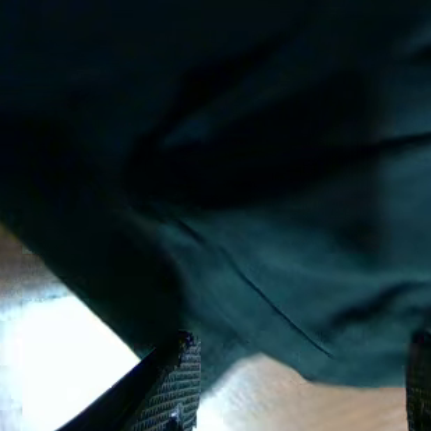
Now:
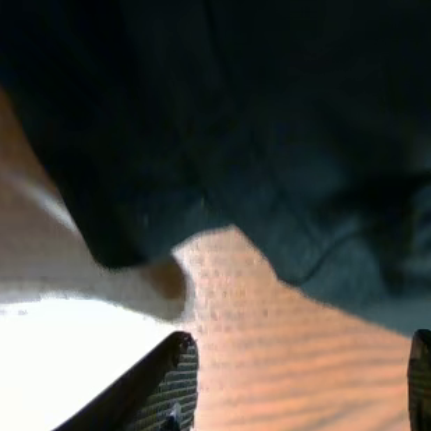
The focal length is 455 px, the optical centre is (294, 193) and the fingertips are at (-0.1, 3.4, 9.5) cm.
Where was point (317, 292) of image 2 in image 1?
[334, 381]
